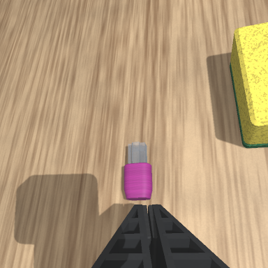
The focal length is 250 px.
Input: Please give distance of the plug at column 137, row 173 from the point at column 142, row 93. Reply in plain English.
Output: About 6.9 cm, straight-line.
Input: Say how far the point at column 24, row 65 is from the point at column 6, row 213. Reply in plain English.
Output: Somewhere around 14.5 cm.
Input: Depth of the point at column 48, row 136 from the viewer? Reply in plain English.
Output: The camera is 20.2 cm from the point at column 48, row 136.
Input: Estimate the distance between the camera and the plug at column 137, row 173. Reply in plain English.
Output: Its depth is about 15.7 cm.
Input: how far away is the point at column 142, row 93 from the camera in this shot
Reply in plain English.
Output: Around 19.5 cm.
